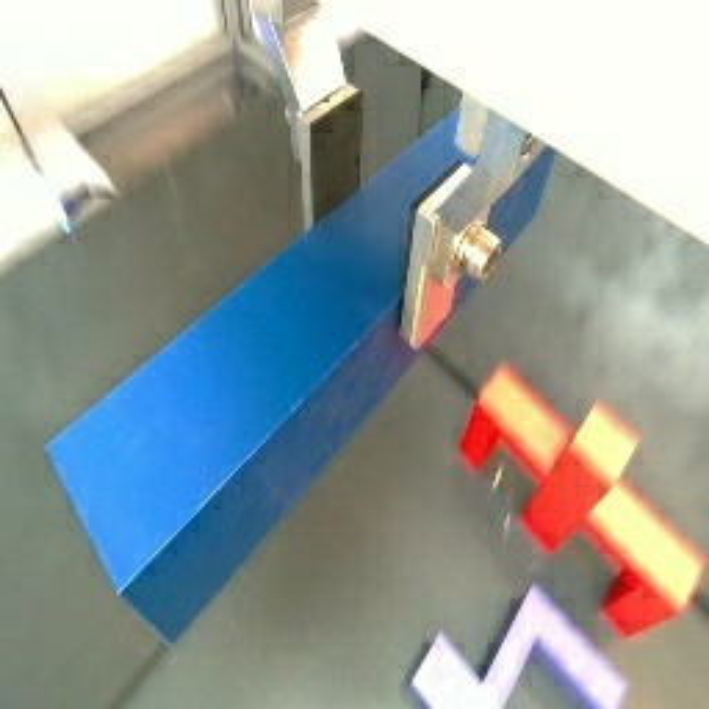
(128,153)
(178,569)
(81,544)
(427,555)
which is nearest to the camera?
(178,569)

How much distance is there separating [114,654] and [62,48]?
0.656 metres

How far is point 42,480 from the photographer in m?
0.253

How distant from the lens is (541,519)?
1.065 feet

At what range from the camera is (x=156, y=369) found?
12.8 cm

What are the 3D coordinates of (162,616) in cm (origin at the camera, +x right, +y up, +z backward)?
(-5.1, -5.4, -11.9)

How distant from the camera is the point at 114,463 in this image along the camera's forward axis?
11.4 cm

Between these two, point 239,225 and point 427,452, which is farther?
point 427,452

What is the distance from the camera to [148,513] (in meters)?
0.108

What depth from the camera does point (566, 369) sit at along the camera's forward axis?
36.5 cm

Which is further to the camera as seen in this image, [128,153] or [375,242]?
[128,153]

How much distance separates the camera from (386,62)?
1.501 ft

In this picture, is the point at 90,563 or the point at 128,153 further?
the point at 128,153

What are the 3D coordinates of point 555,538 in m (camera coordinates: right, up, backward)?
(0.157, -0.102, -0.323)

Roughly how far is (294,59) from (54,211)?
0.372m

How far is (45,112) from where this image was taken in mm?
585

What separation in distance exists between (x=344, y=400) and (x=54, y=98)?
73.3 centimetres

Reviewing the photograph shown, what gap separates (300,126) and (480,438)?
255 mm

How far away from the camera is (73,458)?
0.114m

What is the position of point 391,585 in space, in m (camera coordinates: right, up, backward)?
(0.034, -0.128, -0.323)

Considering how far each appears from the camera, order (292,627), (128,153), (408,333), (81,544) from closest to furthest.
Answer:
(408,333) < (81,544) < (292,627) < (128,153)

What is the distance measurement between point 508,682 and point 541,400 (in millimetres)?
180

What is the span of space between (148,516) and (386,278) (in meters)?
0.092
